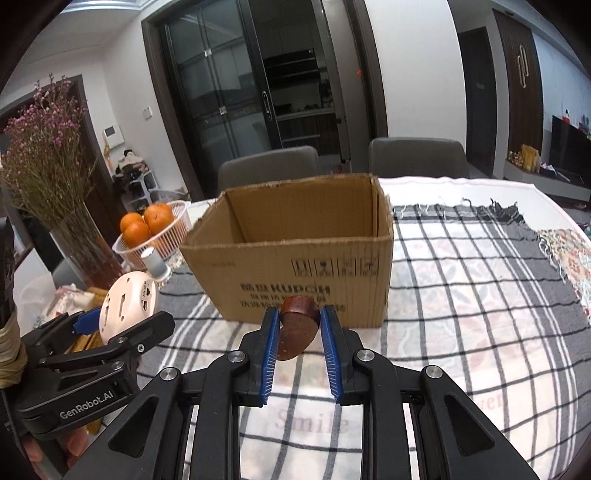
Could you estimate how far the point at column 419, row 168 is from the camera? 63.8 centimeters.
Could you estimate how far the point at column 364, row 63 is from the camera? 101.6 centimeters.
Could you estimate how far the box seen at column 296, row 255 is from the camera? 21.0 centimeters.
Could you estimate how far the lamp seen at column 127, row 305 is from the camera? 11.8 centimeters.
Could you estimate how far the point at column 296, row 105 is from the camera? 301.1 centimeters.
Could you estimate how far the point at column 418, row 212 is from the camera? 46.3 centimeters.
